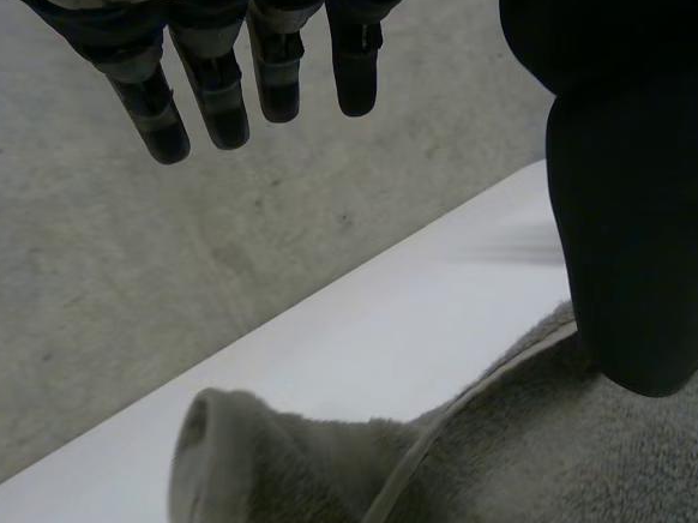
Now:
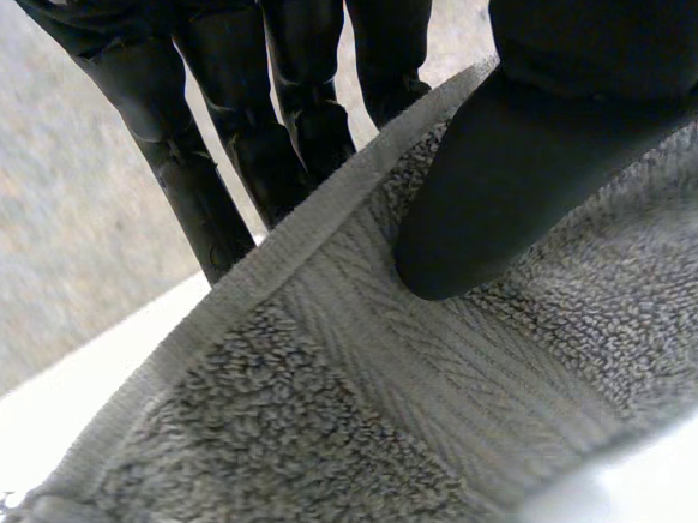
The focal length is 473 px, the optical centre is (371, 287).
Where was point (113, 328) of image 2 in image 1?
[27, 467]
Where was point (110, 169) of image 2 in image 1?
[45, 300]
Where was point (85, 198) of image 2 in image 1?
[13, 330]
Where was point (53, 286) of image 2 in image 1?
out of view
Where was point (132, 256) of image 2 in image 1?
[59, 388]
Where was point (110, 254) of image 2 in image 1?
[35, 388]
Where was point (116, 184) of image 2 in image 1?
[50, 315]
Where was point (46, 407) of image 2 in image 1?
out of view
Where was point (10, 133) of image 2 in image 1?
out of view
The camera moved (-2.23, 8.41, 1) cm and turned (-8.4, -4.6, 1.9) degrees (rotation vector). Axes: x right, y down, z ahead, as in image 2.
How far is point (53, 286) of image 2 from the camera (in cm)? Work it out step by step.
Same point in image 1: out of view, so can't triangulate
Depth by eye ≈ 53.8 cm
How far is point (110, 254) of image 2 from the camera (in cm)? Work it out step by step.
Same point in image 1: (35, 388)
Lens distortion: small
With the camera's turn undone = (35, 388) rotated by (8.4, 4.6, -1.9) degrees = (97, 324)
Shift in y = 324 − 254 = 70 px
Pixels from centre = 324 − 287 = 37 px
Depth = (focal length × move down − pixels from centre × move ahead) ÷ shift = (473 × 8.41 − 37 × 1) ÷ 70 = (3977.93 − 37) ÷ 70 = 3940.93 ÷ 70 = 56.3 cm
